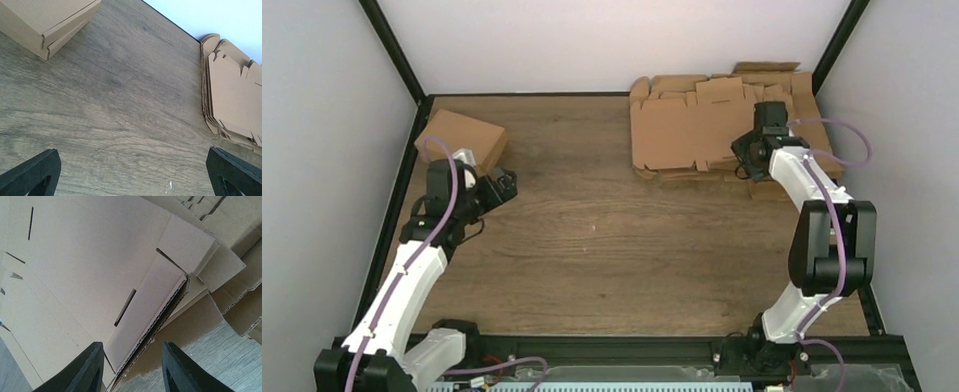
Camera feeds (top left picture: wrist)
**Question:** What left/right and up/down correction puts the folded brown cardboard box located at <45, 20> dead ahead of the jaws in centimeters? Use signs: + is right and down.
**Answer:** -11.6, -7.8

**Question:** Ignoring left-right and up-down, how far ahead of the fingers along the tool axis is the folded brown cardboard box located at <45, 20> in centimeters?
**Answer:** 16.2

